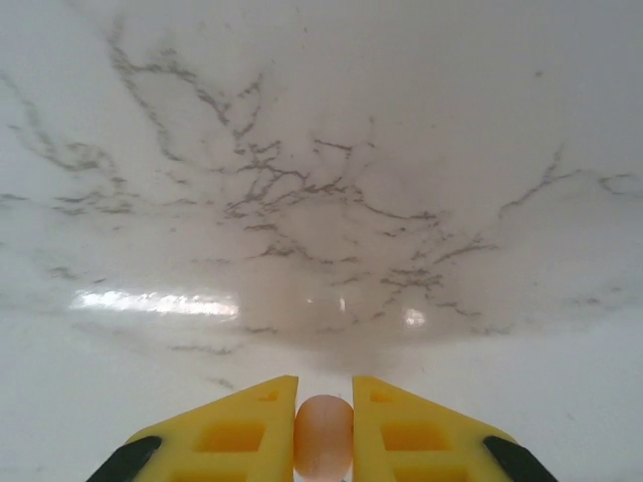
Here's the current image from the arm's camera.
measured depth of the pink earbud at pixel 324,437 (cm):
9.1
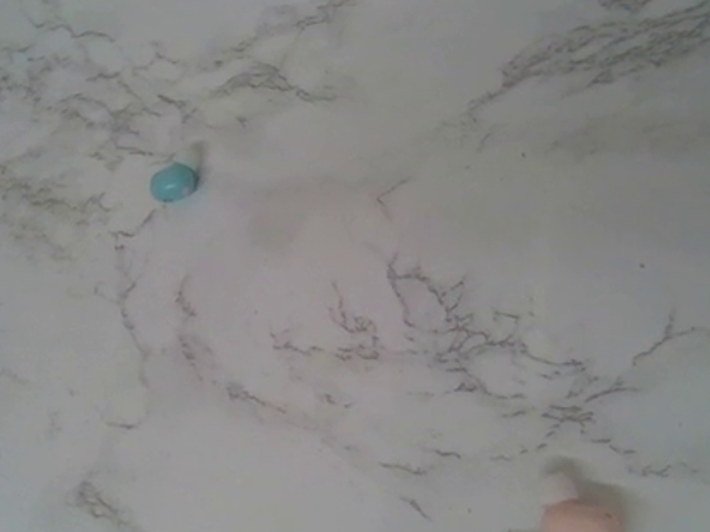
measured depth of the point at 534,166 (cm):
23.8
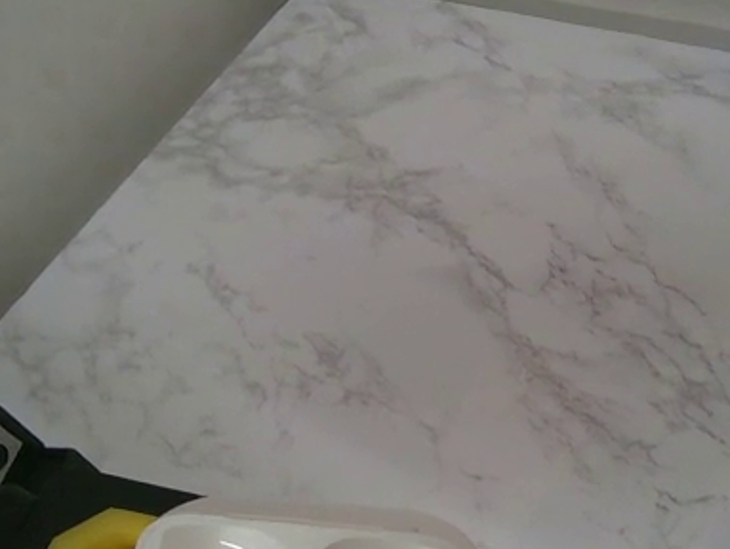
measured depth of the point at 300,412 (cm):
49.7
